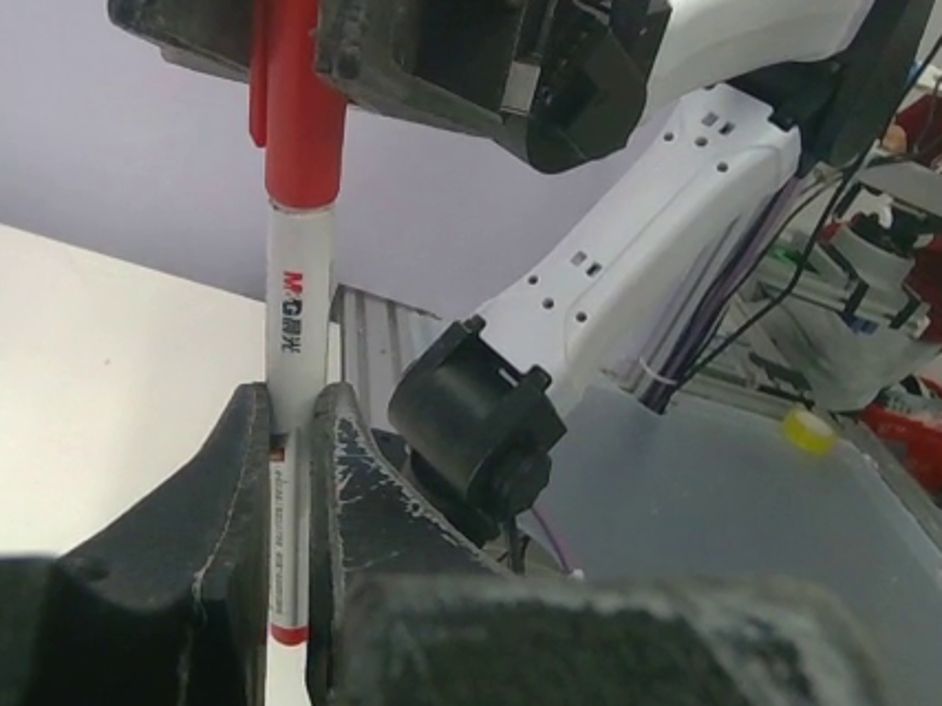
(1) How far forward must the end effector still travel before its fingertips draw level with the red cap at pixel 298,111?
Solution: 0.9 cm
